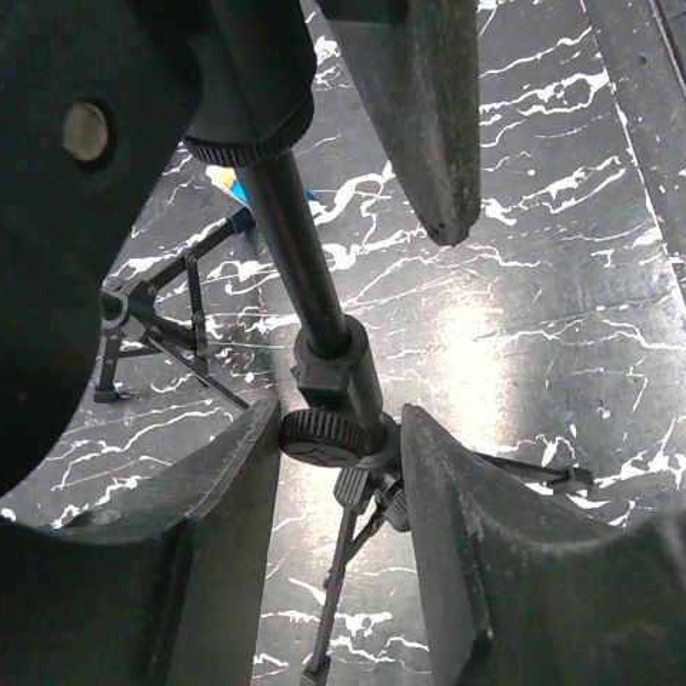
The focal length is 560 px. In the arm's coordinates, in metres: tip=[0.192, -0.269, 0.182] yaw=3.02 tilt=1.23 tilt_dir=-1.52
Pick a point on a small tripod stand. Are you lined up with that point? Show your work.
Small tripod stand: pixel (127, 306)
Going straight down, the gripper lands at: (341, 415)
Offset right in the image ≈ -0.176 m
Offset up in the image ≈ 0.092 m
Image right, in the arm's axes = (cos(yaw), sin(yaw)) = (cos(3.02), sin(3.02)) = (-0.993, 0.121)
Image up, in the arm's axes = (-sin(yaw), cos(yaw)) = (-0.121, -0.993)
Move = offset right × image right + offset up × image up = -0.176 × (-0.993, 0.121) + 0.092 × (-0.121, -0.993) = (0.164, -0.113) m
Goal = tip + move = (0.192, -0.269) + (0.164, -0.113) = (0.356, -0.382) m
Distance to move = √(0.164² + (-0.113)²) = 0.199 m
Lined up (within 0.02 m)? 0.199 ≥ 0.02, so no
